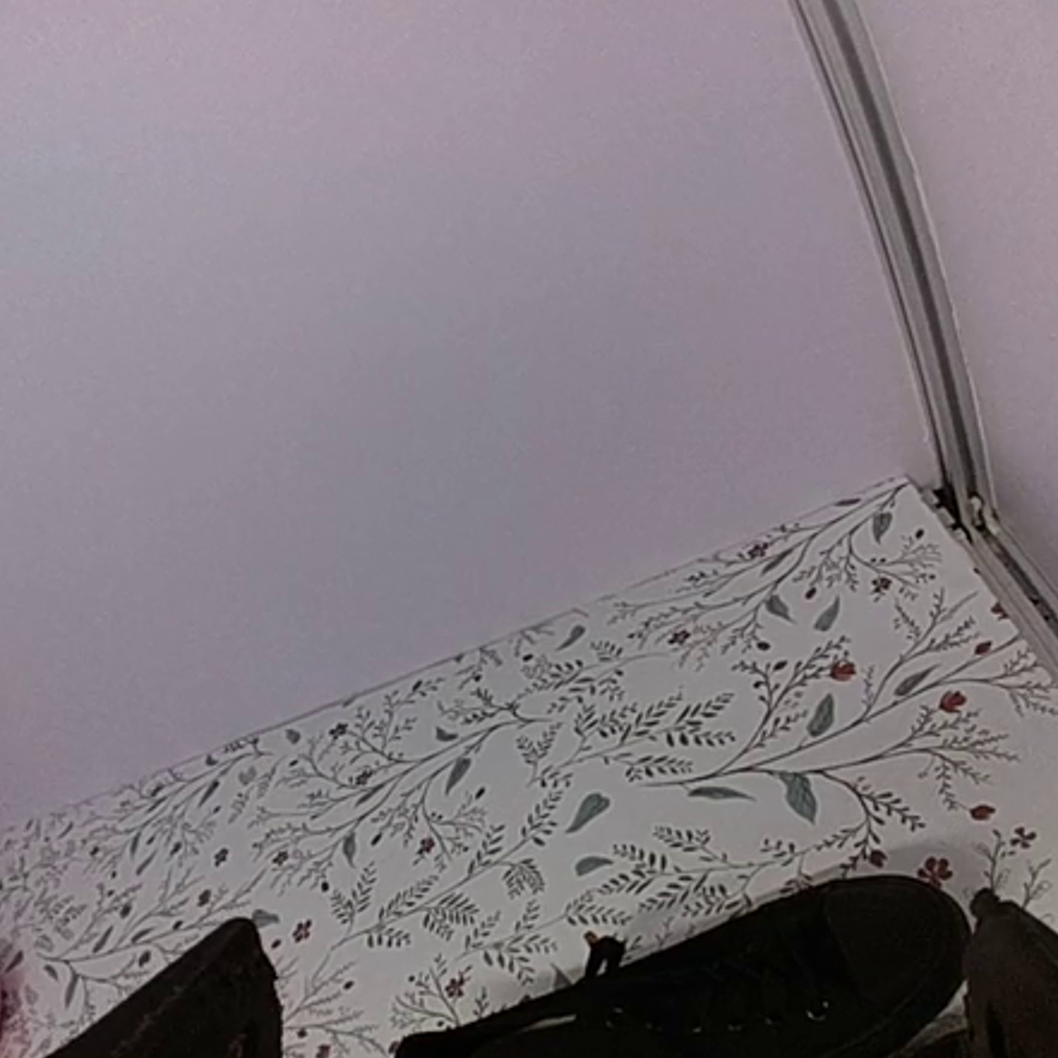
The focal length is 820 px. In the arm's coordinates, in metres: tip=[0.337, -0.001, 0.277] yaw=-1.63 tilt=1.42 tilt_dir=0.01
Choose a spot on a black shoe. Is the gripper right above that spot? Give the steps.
Black shoe: at (816, 984)
Going straight down, the gripper lands: below the picture
Gap right in the picture: about -0.012 m
Gap up in the picture: about 0.090 m
Picture right, in the arm's axes = (cos(yaw), sin(yaw)) = (cos(-1.63), sin(-1.63)) = (-0.059, -0.998)
Picture up, in the arm's axes = (-sin(yaw), cos(yaw)) = (0.998, -0.059)
Move = gap right * picture right + gap up * picture up = -0.012 * (-0.059, -0.998) + 0.090 * (0.998, -0.059) = (0.091, 0.007) m
Target = tip + move = (0.337, -0.001) + (0.091, 0.007) = (0.428, 0.006) m
Length of the move = sqrt(0.091^2 + 0.007^2) = 0.091 m
Lined up (within 0.02 m)? 0.091 >= 0.02, so no
